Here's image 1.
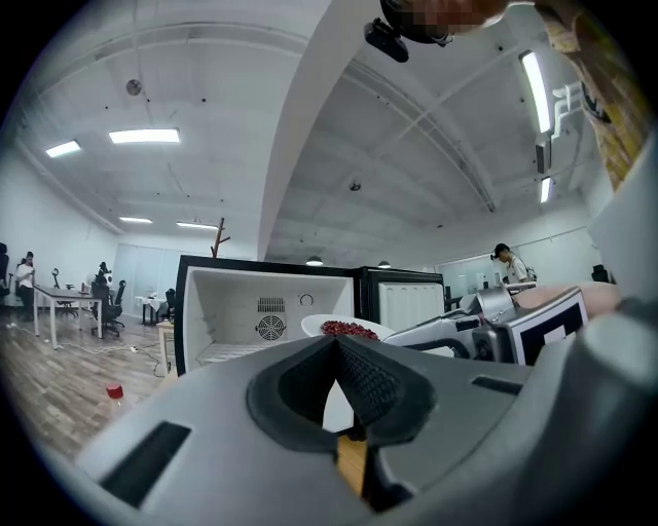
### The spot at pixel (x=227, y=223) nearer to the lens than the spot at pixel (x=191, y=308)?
no

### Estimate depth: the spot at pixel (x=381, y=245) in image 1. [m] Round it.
5.7m

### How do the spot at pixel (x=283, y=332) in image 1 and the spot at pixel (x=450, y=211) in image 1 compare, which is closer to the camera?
the spot at pixel (x=283, y=332) in image 1

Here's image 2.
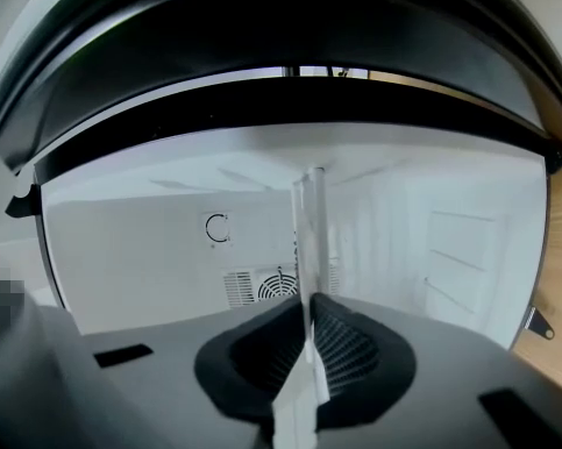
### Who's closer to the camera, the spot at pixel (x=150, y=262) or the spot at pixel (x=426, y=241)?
the spot at pixel (x=426, y=241)

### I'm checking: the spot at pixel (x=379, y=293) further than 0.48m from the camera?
no

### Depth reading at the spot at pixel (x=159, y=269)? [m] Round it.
0.3m

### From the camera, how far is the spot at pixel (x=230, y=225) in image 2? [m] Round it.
0.3m

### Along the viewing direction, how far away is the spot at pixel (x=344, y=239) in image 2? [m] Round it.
0.3m

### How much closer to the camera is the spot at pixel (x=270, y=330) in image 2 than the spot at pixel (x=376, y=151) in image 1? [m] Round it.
2.2m

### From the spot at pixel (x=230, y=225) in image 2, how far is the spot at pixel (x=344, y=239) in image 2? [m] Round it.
0.2m

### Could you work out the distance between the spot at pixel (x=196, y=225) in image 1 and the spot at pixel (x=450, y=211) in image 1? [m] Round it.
7.2m

